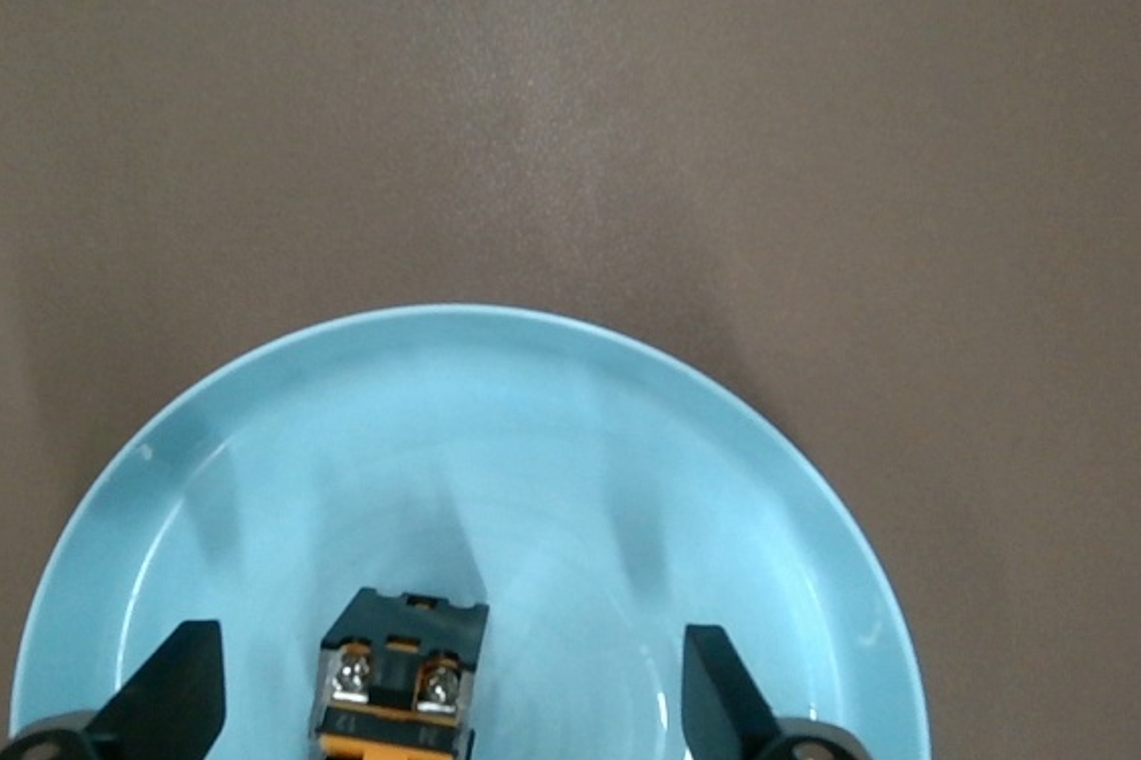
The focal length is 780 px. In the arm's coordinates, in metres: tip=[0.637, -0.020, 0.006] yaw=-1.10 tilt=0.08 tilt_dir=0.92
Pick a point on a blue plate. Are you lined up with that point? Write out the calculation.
Blue plate: at (533, 464)
Where the gripper would land: (453, 667)
Error right in the picture ≈ 0.017 m
Error up in the picture ≈ 0.043 m
Picture right, in the arm's axes = (cos(yaw), sin(yaw)) = (cos(-1.10), sin(-1.10)) = (0.454, -0.891)
Picture up, in the arm's axes = (-sin(yaw), cos(yaw)) = (0.891, 0.454)
Move = error right × picture right + error up × picture up = 0.017 × (0.454, -0.891) + 0.043 × (0.891, 0.454) = (0.046, 0.004) m
New position = tip + move = (0.637, -0.020) + (0.046, 0.004) = (0.683, -0.016) m
Length of the move = √(0.046² + 0.004²) = 0.046 m
Lined up (within 0.02 m)? 0.046 ≥ 0.02, so no
